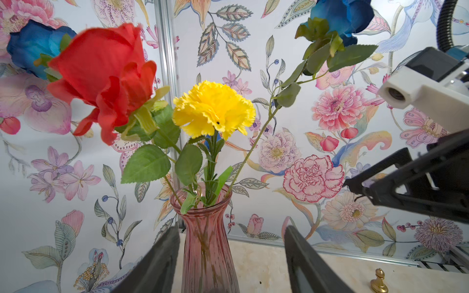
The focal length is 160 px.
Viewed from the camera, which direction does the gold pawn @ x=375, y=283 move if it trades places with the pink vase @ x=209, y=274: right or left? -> left
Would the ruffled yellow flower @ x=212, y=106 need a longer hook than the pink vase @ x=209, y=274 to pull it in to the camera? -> no
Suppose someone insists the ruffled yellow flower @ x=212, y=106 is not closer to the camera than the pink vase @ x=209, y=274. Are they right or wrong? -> wrong
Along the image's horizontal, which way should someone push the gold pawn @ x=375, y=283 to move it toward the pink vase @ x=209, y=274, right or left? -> left
